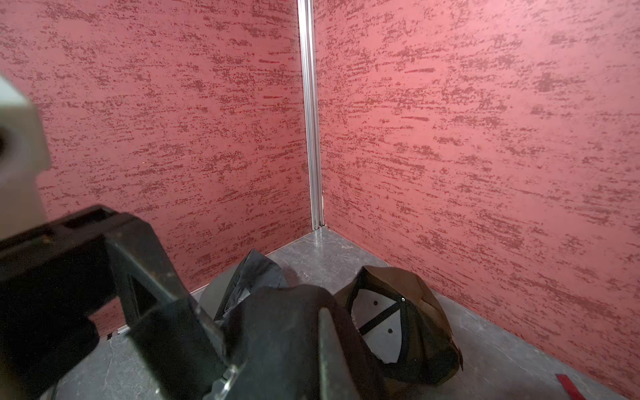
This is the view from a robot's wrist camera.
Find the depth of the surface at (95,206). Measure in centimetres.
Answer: 13.1 cm
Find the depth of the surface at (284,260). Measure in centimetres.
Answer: 69.8 cm
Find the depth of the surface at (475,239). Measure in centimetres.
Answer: 46.7 cm
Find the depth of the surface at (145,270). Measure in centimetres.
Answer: 11.3 cm
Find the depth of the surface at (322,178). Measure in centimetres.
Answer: 83.4 cm
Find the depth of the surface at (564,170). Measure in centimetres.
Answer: 33.9 cm
